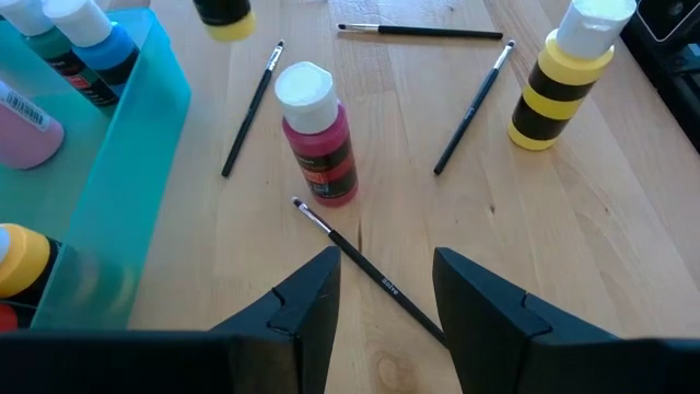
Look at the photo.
**Is the pink bottle @ [314, 124] more than 7.7 cm wide, edge to edge?**
No.

**Can you tell how far the pink bottle @ [314, 124] is from the camera? Give it in cm.**
Close to 16.8 cm.

**If you measured from the camera, would the blue paint bottle @ [105, 48] or the yellow bottle @ [574, 58] be closer?**
I'd say the yellow bottle.

